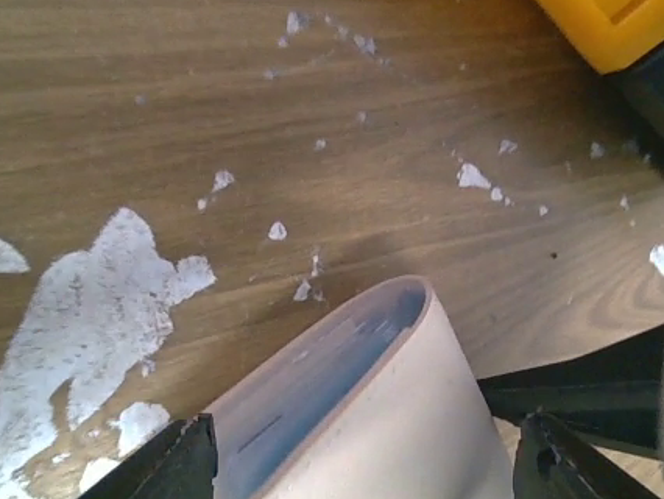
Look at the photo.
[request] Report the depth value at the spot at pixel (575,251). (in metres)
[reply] 0.211 metres.
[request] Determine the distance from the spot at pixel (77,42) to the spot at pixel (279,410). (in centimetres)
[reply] 8.7 centimetres.
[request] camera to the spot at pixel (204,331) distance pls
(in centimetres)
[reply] 13.7 centimetres.
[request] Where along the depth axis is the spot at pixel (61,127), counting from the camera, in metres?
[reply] 0.120 metres.
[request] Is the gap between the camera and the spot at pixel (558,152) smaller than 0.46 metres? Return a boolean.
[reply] True
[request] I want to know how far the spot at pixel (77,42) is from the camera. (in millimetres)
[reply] 121 millimetres.
